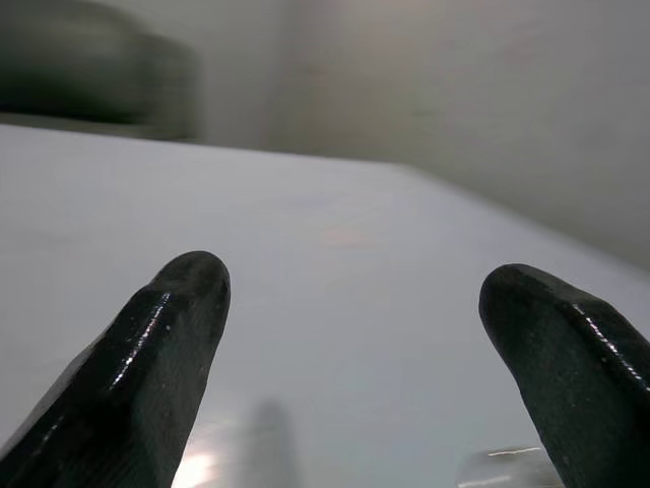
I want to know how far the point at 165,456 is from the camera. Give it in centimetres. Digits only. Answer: 6.7
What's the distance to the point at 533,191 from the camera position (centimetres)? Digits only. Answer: 86.4
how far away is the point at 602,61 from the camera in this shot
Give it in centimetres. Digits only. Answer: 80.5
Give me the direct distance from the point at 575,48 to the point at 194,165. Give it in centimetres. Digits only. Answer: 79.4
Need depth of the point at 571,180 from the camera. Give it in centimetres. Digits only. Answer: 83.5
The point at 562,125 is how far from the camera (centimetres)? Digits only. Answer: 83.0
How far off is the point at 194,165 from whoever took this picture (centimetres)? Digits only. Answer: 83.4
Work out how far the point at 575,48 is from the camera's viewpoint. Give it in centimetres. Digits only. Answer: 81.2
